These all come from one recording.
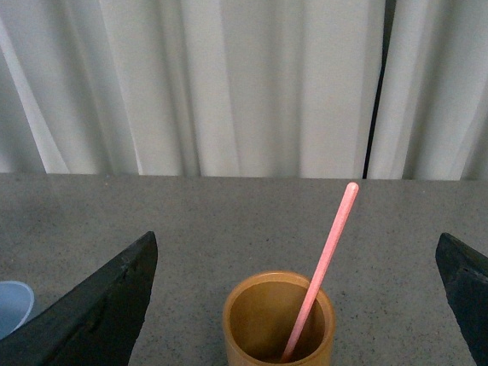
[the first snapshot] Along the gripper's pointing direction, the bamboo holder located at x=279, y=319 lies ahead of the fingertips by 0.116 m.
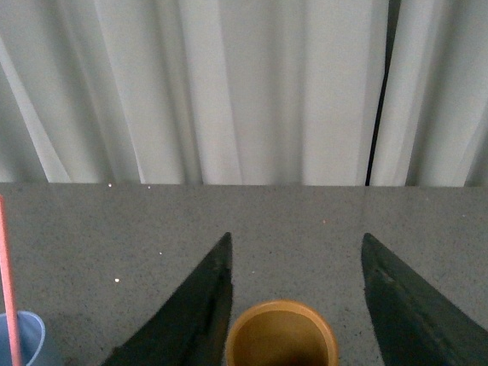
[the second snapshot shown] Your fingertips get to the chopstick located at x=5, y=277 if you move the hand 0.230 m to the left, 0.160 m down and 0.127 m forward.
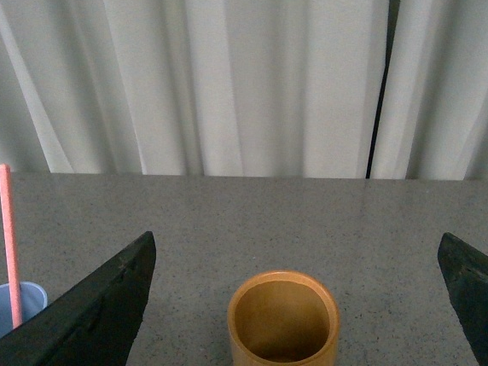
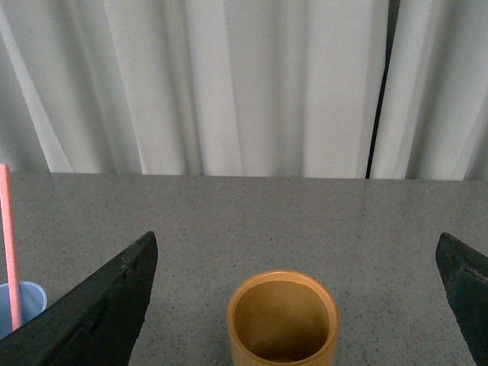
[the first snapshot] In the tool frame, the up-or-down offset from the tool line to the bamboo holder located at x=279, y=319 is 0.198 m down.
